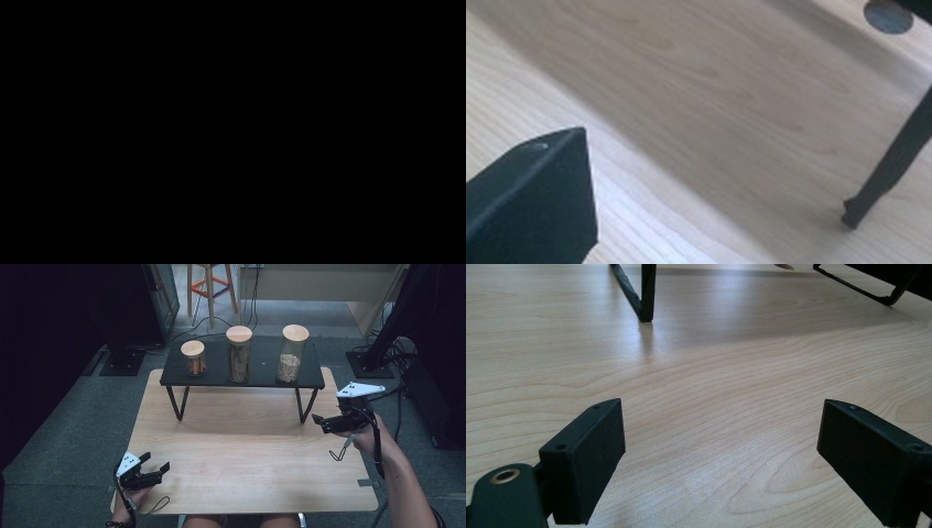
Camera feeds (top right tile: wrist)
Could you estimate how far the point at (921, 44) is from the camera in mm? Depth: 465 millimeters.
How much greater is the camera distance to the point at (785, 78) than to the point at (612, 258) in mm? Close to 79 millimeters.
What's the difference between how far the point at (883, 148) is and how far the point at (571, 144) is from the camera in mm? The point at (883, 148) is farther by 317 millimeters.
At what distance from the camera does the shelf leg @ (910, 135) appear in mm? Depth: 242 millimeters.
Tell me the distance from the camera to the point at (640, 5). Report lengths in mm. The camera is 508 millimeters from the point at (640, 5).
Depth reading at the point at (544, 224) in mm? I'd estimate 81 millimeters.
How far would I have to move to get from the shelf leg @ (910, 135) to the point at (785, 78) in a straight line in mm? Best guess: 217 millimeters.
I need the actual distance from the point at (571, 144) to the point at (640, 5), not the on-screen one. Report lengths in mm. Somewhere around 440 millimeters.
